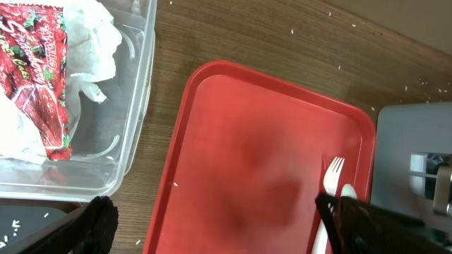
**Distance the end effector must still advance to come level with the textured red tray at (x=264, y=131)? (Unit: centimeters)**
20.6 cm.

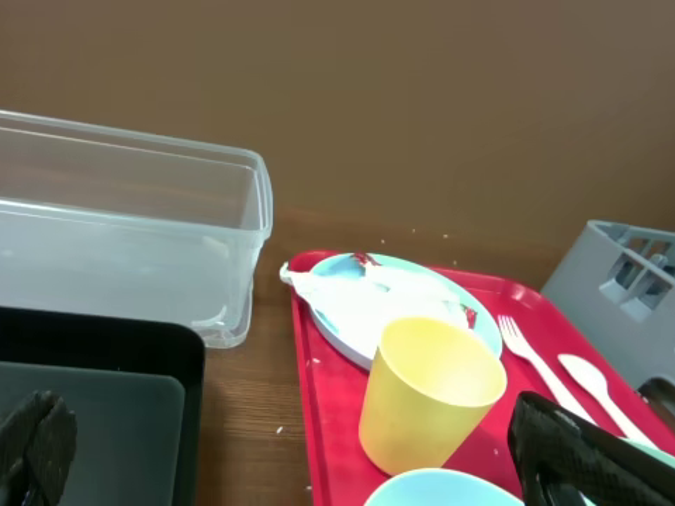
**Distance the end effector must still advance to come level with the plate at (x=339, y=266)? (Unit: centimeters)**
35.1 cm.

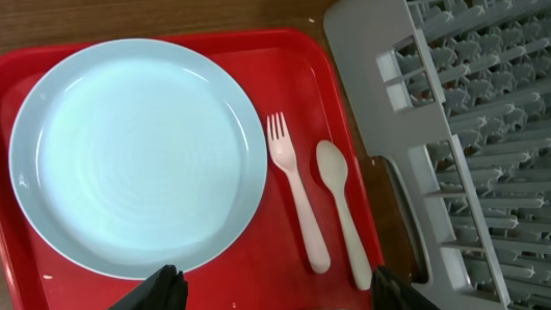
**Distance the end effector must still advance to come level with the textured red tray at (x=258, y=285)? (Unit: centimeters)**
15.2 cm.

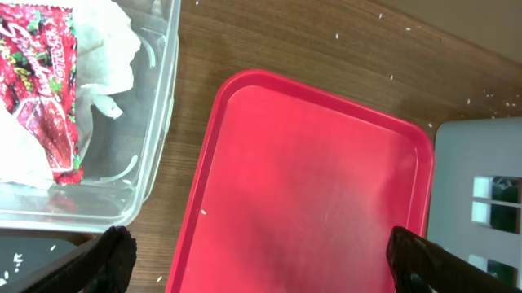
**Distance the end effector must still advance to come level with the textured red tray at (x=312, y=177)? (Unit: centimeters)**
19.4 cm.

